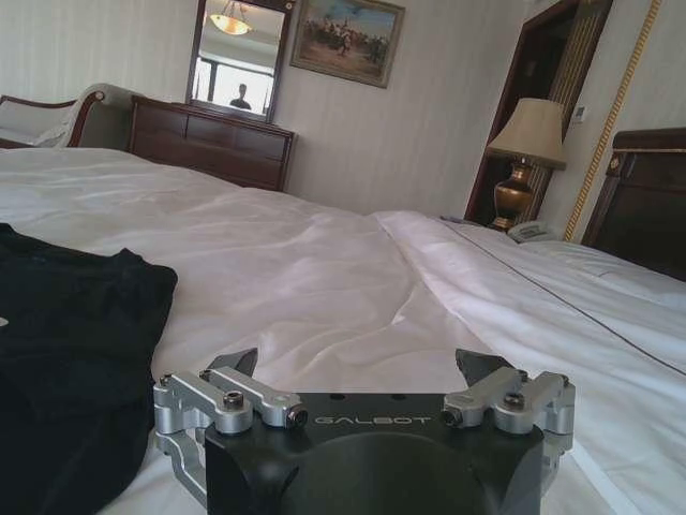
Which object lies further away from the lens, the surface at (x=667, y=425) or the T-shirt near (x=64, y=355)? The surface at (x=667, y=425) is further away.
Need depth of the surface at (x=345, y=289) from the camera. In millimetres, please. Depth: 688 millimetres.
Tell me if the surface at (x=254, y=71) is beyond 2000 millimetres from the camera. Yes
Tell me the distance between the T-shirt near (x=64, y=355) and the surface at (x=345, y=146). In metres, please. It comes to 3.385 metres.
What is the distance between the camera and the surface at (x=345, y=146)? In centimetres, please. 353.5 centimetres.
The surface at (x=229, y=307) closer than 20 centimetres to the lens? No
